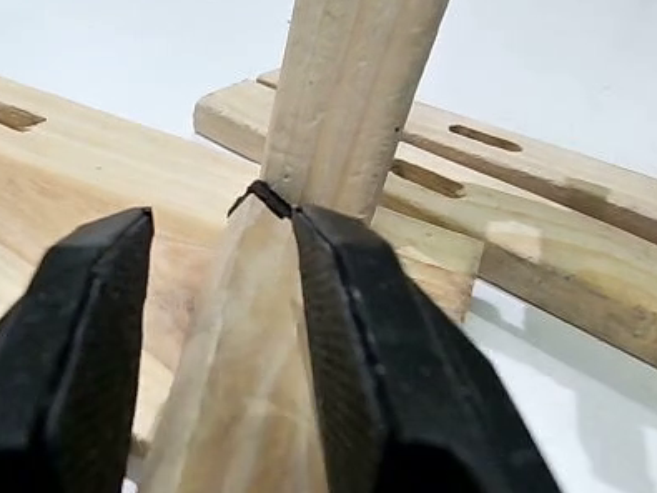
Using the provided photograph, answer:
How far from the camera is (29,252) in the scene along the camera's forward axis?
0.147 meters

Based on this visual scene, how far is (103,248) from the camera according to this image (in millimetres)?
71

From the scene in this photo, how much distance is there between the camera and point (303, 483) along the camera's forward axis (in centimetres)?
9.2

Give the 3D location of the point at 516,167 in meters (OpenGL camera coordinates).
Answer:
(0.080, 0.035, -0.230)

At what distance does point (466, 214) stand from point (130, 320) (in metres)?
0.152

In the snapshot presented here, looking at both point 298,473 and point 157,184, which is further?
point 157,184

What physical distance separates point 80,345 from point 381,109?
0.090 meters

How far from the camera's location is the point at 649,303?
18.0 centimetres

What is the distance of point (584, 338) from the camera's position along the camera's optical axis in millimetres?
195

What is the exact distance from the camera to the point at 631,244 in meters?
0.200

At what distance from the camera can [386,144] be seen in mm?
129

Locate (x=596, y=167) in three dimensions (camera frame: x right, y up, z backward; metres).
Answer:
(0.114, 0.035, -0.236)

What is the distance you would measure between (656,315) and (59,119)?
236 mm

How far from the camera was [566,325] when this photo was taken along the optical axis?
0.651 ft

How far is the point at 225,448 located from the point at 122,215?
4.6 cm

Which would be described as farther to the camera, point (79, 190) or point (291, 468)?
point (79, 190)

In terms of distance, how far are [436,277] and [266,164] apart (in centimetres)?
6.9

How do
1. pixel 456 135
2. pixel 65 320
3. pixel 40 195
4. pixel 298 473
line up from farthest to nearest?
pixel 456 135 > pixel 40 195 > pixel 298 473 > pixel 65 320

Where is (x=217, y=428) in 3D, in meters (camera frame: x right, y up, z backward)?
(-0.021, -0.034, -0.095)

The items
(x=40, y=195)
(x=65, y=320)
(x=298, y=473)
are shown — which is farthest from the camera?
(x=40, y=195)

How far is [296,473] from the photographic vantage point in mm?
93

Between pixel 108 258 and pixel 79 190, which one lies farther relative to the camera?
pixel 79 190

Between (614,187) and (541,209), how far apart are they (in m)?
0.037
